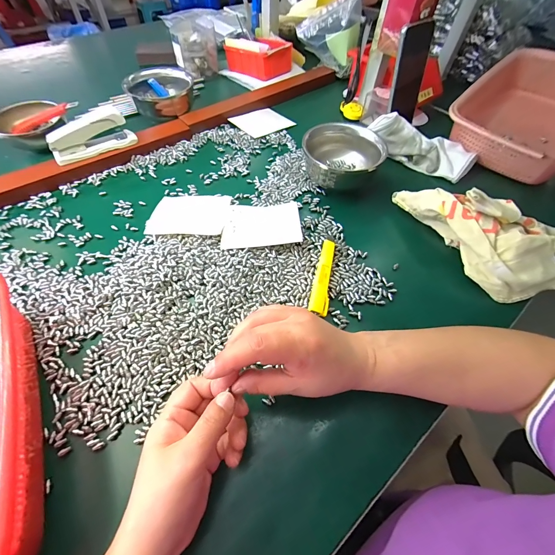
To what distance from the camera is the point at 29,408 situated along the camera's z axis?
24.4 cm

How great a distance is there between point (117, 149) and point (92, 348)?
344 millimetres

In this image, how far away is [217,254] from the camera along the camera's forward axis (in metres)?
0.366

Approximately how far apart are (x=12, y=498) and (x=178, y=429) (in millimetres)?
102

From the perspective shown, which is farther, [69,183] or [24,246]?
[69,183]

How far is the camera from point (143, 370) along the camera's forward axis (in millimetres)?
287

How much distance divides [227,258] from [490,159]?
48.5 centimetres

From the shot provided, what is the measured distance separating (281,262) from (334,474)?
9.26 inches

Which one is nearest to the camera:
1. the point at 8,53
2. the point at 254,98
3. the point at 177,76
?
the point at 177,76

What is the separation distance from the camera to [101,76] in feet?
2.428

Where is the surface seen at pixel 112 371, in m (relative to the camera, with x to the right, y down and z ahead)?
(-0.170, 0.097, 0.286)

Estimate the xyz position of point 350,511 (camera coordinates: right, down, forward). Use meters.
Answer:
(0.062, 0.201, 0.237)

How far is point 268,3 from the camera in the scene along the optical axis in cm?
63.3

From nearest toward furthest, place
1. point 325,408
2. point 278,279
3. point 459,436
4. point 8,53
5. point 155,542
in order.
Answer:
point 155,542, point 325,408, point 278,279, point 459,436, point 8,53

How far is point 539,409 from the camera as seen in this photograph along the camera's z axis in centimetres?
23.9

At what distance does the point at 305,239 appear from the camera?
0.393m

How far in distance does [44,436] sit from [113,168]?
0.404 metres

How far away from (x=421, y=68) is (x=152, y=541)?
709 millimetres

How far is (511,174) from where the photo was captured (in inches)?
18.81

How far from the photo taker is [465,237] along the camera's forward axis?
35.0 cm

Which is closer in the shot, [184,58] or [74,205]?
[74,205]

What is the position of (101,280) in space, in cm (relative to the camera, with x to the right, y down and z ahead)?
(-22.0, 0.4, 34.5)

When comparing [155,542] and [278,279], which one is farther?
[278,279]
